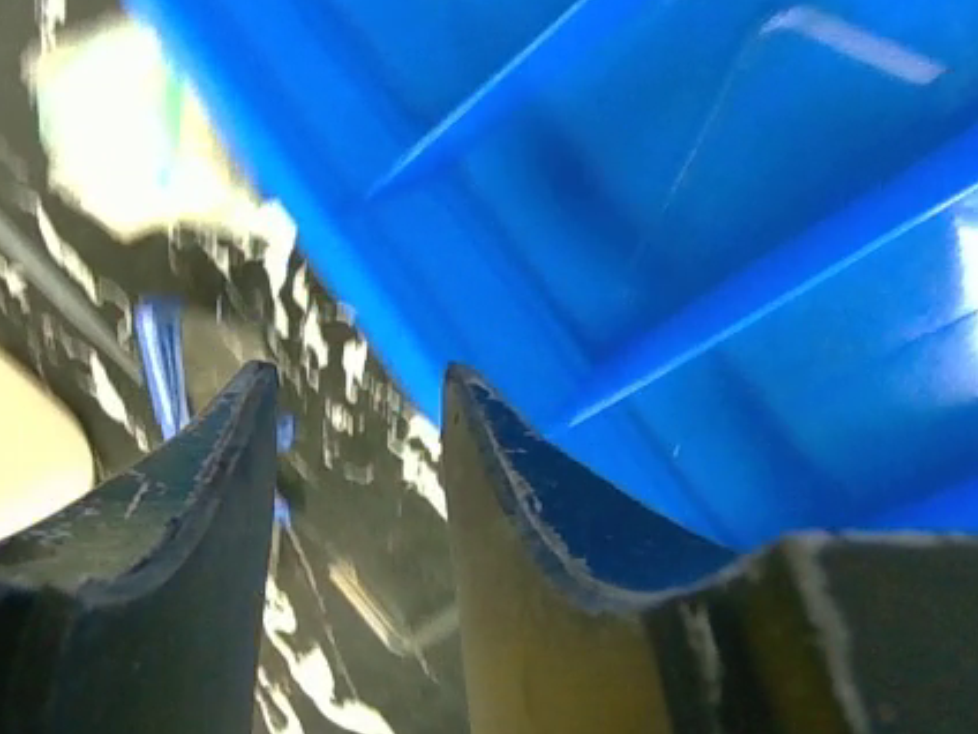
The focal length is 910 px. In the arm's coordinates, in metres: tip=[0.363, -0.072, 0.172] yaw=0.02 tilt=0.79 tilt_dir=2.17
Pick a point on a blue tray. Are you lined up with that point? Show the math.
Blue tray: at (649, 45)
Spot straight below the gripper: (610, 227)
Error right in the image ≈ 0.009 m
Error up in the image ≈ 0.055 m
Image right, in the arm's axes = (cos(yaw), sin(yaw)) = (cos(0.02), sin(0.02)) = (1.000, 0.020)
Image up, in the arm's axes = (-sin(yaw), cos(yaw)) = (-0.020, 1.000)
Move = error right × image right + error up × image up = 0.009 × (1.000, 0.020) + 0.055 × (-0.020, 1.000) = (0.008, 0.055) m
Goal = tip + move = (0.363, -0.072) + (0.008, 0.055) = (0.371, -0.017) m
Distance to move = √(0.008² + 0.055²) = 0.056 m
Lined up (within 0.02 m)? 0.056 ≥ 0.02, so no
